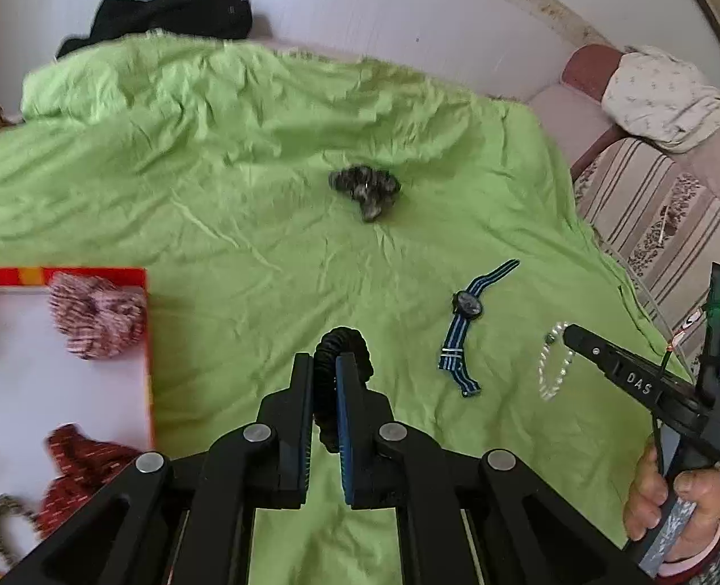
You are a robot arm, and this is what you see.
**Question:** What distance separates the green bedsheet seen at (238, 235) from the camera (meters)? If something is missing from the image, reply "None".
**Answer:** roughly 0.377m

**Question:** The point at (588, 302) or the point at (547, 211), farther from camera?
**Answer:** the point at (547, 211)

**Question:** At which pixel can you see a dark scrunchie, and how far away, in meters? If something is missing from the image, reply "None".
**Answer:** (366, 186), 0.457m

